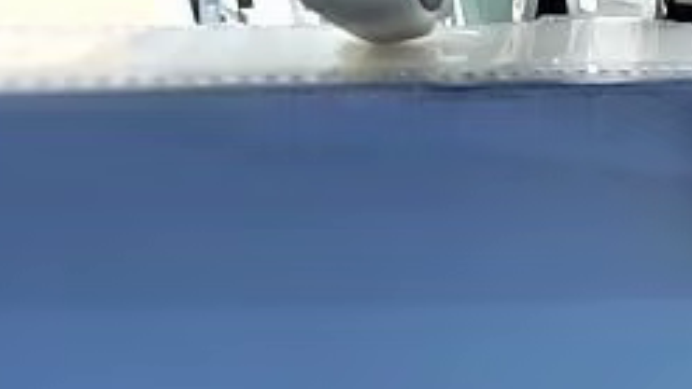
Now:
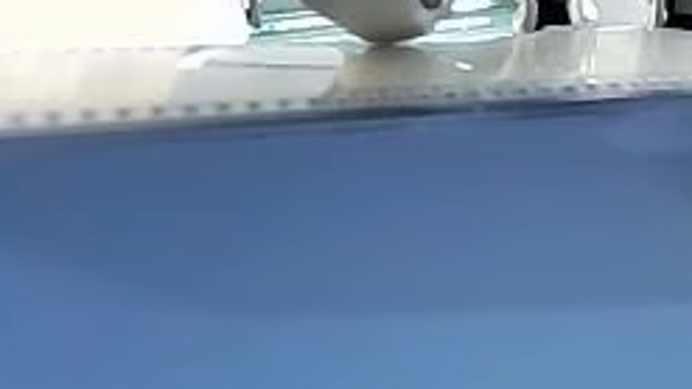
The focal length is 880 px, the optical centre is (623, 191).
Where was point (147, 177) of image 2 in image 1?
out of view
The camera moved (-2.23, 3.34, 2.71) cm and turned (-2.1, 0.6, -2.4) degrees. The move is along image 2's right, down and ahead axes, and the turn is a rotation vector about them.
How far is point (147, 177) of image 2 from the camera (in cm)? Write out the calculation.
Match in image 1: out of view, so can't triangulate
Depth by eye ≈ 9.8 cm
